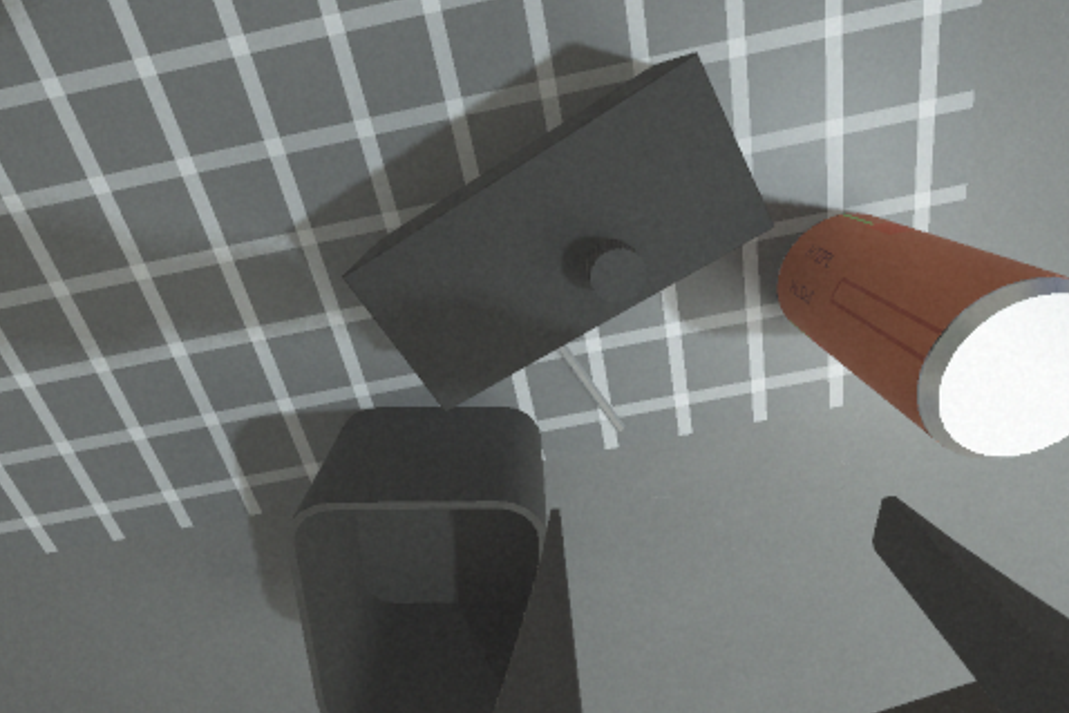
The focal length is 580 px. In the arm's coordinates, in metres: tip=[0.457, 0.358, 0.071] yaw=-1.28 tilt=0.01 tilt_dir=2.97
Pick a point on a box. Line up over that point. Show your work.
Box: at (546, 226)
Spot straight below the gripper: (615, 304)
Error right in the image ~ -0.038 m
Error up in the image ~ 0.055 m
Image right, in the arm's axes = (cos(yaw), sin(yaw)) = (cos(-1.28), sin(-1.28)) = (0.287, -0.958)
Image up, in the arm's axes = (-sin(yaw), cos(yaw)) = (0.958, 0.287)
Move = error right * image right + error up * image up = -0.038 * (0.287, -0.958) + 0.055 * (0.958, 0.287) = (0.042, 0.052) m
Goal = tip + move = (0.457, 0.358) + (0.042, 0.052) = (0.499, 0.410) m
Distance to move = sqrt(0.042**2 + 0.052**2) = 0.067 m
Lined up before moving (within 0.02 m)? 0.067 >= 0.02, so no
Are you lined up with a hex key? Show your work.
Hex key: at (591, 387)
Spot straight below the gripper: (615, 304)
Error right in the image ~ -0.012 m
Error up in the image ~ -0.046 m
Image right, in the arm's axes = (cos(yaw), sin(yaw)) = (cos(-1.28), sin(-1.28)) = (0.287, -0.958)
Image up, in the arm's axes = (-sin(yaw), cos(yaw)) = (0.958, 0.287)
Move = error right * image right + error up * image up = -0.012 * (0.287, -0.958) + (-0.046) * (0.958, 0.287) = (-0.048, -0.002) m
Goal = tip + move = (0.457, 0.358) + (-0.048, -0.002) = (0.409, 0.356) m
Distance to move = sqrt((-0.048)**2 + (-0.002)**2) = 0.048 m
Lined up (within 0.02 m)? 0.048 >= 0.02, so no
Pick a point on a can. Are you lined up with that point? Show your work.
Can: at (951, 331)
Spot straight below the gripper: (615, 304)
Error right in the image ~ 0.087 m
Error up in the image ~ 0.029 m (as if seen from straight overhead; perspective puts the point's pixel below the landing spot)
Image right, in the arm's axes = (cos(yaw), sin(yaw)) = (cos(-1.28), sin(-1.28)) = (0.287, -0.958)
Image up, in the arm's axes = (-sin(yaw), cos(yaw)) = (0.958, 0.287)
Move = error right * image right + error up * image up = 0.087 * (0.287, -0.958) + 0.029 * (0.958, 0.287) = (0.053, -0.075) m
Goal = tip + move = (0.457, 0.358) + (0.053, -0.075) = (0.510, 0.283) m
Distance to move = sqrt(0.053**2 + (-0.075)**2) = 0.092 m
Lined up (within 0.02 m)? 0.092 >= 0.02, so no
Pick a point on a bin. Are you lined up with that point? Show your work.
Bin: at (419, 577)
Spot straight below the gripper: (615, 304)
Error right in the image ~ -0.118 m
Error up in the image ~ -0.177 m
Image right, in the arm's axes = (cos(yaw), sin(yaw)) = (cos(-1.28), sin(-1.28)) = (0.287, -0.958)
Image up, in the arm's axes = (-sin(yaw), cos(yaw)) = (0.958, 0.287)
Move = error right * image right + error up * image up = -0.118 * (0.287, -0.958) + (-0.177) * (0.958, 0.287) = (-0.203, 0.062) m
Goal = tip + move = (0.457, 0.358) + (-0.203, 0.062) = (0.254, 0.420) m
Distance to move = sqrt((-0.203)**2 + 0.062**2) = 0.212 m
Lined up (within 0.02 m)? 0.212 >= 0.02, so no
